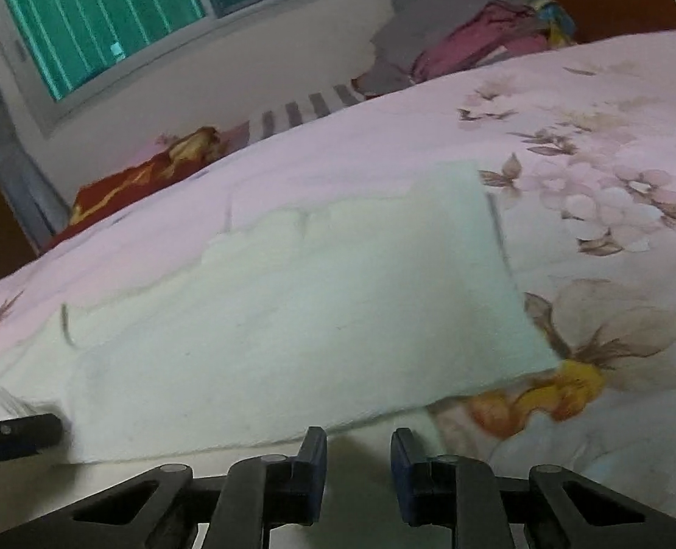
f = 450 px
1. Give me the depth of point column 142, row 34. [centimeters] Digits only.
162.3
2. Give me the depth of point column 428, row 295. [centimeters] Digits only.
21.9
3. Give me the depth of point column 508, row 78. [centimeters] Digits only.
42.1
4. Give me the depth of point column 410, row 38. [centimeters] Digits only.
134.7
5. Give me the depth of point column 75, row 291. [centimeters] Digits only.
37.4
6. Give me the depth of point column 282, row 20. [centimeters] Digits only.
166.0
7. Please estimate how far point column 75, row 291 lies from point column 107, row 473. [centimeters] Digits only.
23.6
